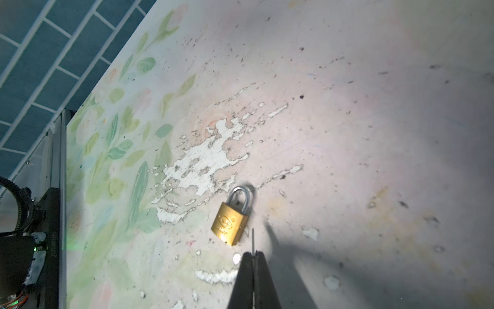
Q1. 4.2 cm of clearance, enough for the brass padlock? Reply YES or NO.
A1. YES

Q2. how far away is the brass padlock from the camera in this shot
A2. 11.4 cm

